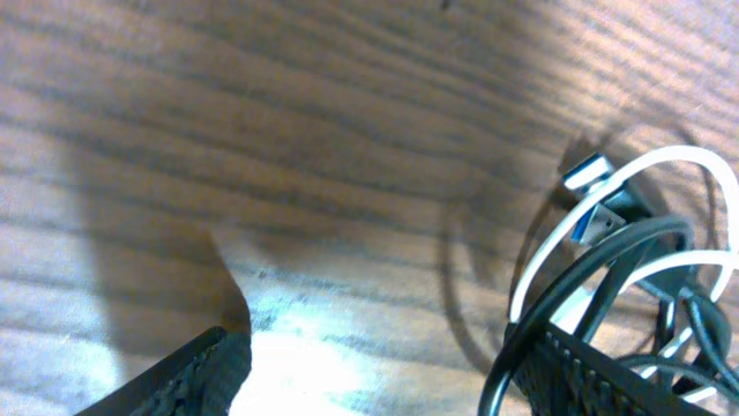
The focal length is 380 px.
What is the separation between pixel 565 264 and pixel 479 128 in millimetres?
56

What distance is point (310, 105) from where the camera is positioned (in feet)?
0.292

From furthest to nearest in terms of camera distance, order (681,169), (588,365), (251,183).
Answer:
(681,169)
(251,183)
(588,365)

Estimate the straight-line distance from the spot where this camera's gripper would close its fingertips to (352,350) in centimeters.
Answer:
1.4

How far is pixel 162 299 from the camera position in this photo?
0.089 meters

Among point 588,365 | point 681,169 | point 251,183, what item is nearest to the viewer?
point 588,365

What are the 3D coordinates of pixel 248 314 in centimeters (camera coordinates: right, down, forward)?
(-3.2, 2.7, 9.6)

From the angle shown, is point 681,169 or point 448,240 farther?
point 681,169

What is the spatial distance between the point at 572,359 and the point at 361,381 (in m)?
0.061

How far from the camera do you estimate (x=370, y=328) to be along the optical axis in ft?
0.351

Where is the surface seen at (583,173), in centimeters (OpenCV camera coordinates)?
(6.4, -1.1, 11.4)

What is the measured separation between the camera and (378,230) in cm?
10.1

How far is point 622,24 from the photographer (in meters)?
0.109

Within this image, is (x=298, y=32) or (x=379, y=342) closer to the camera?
(x=298, y=32)

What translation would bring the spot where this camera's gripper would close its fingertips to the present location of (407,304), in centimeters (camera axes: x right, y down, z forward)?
(1.1, -0.6, 1.3)

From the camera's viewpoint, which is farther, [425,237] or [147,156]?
[425,237]

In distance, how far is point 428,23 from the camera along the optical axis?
9.3 centimetres

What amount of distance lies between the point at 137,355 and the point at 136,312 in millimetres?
11

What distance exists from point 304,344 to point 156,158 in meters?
0.060

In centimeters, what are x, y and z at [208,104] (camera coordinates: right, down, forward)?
(-3.6, -2.3, 8.3)

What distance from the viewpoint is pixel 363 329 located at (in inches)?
4.18

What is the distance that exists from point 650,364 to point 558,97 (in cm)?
10.8

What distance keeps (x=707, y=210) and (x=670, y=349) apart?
0.054m

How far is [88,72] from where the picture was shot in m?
0.076

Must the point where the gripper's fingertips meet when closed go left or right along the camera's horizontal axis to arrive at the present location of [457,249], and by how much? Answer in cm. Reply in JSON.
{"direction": "right", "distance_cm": 2.6}

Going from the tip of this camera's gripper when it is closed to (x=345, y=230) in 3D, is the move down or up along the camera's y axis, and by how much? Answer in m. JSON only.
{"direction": "up", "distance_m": 0.028}

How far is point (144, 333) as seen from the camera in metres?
0.090
